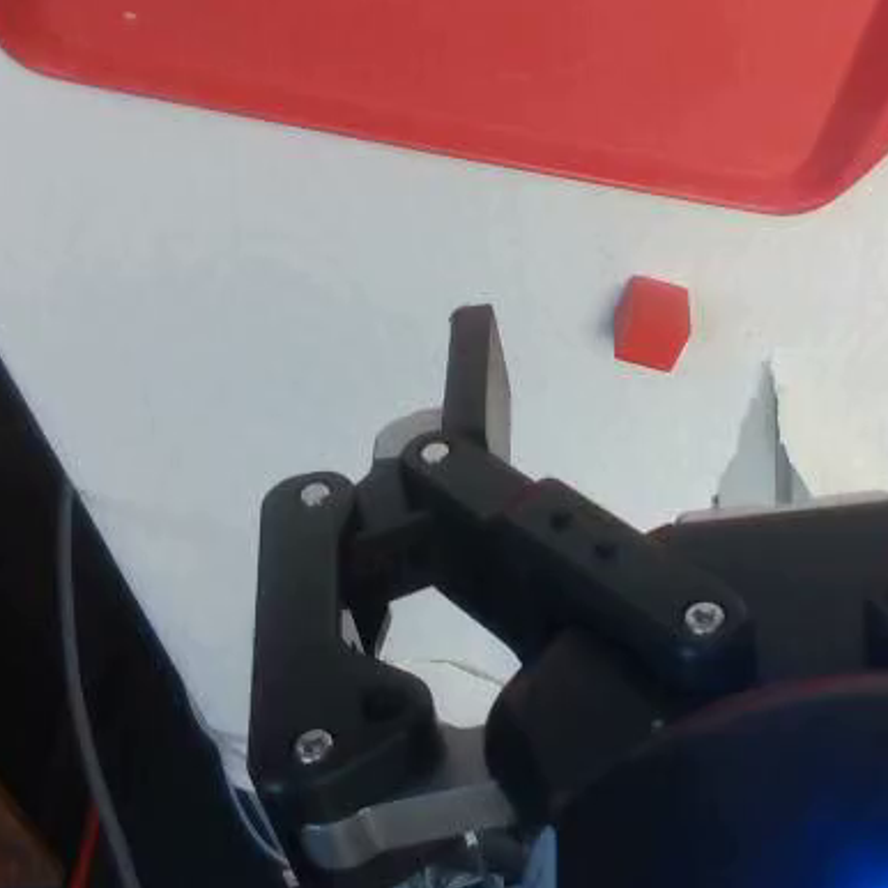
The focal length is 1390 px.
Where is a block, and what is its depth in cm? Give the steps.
Location: (649, 320)
Edges: (640, 365), (664, 281)
Span in the image = sqrt((664 - 640)^2 + (365 - 281)^2) = 87 px
True span ≈ 4.1 cm
Depth = focal length * true span / span in the image = 1390 * 4.1 / 87 = 65.5 cm
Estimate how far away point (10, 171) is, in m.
0.612
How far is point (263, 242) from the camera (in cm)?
63.8
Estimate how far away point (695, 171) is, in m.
0.601
